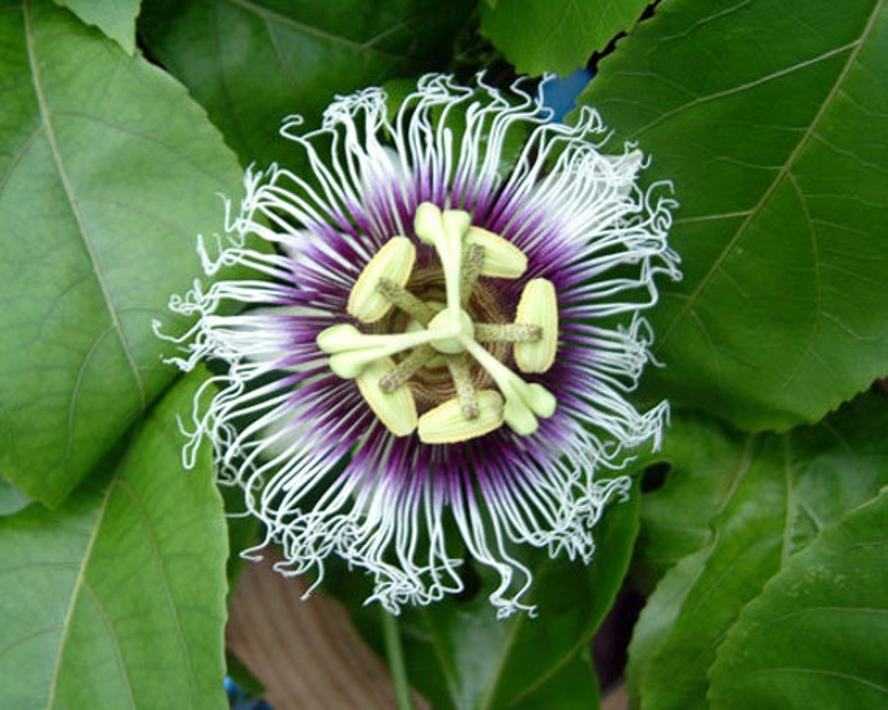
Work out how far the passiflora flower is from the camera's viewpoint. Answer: approximately 216 mm
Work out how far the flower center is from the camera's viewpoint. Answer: approximately 216 mm
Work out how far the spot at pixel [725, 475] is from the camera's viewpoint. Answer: approximately 254 mm
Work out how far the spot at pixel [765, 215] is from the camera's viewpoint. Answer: approximately 226 mm
